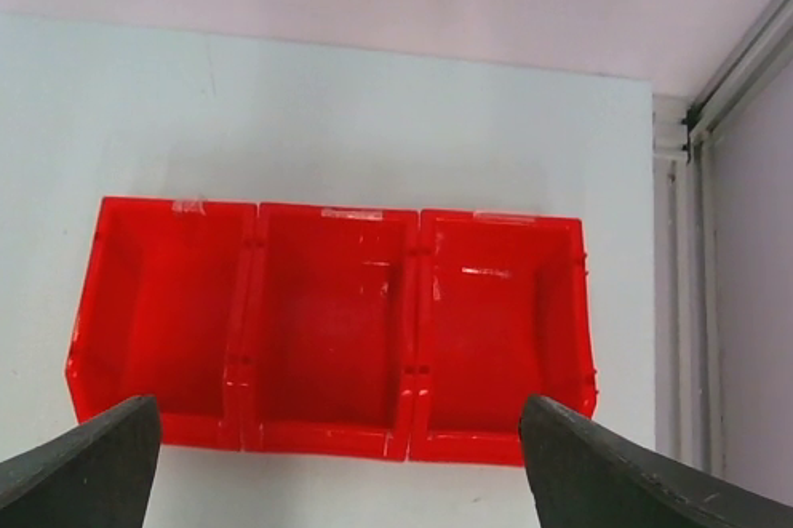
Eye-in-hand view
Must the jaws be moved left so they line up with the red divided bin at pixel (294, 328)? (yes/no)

yes

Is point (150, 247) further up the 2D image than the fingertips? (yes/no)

Yes.

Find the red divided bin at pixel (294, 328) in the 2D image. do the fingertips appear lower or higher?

The fingertips are lower in the 2D image.

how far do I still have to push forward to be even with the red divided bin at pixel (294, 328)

The red divided bin at pixel (294, 328) is 0.249 m ahead.

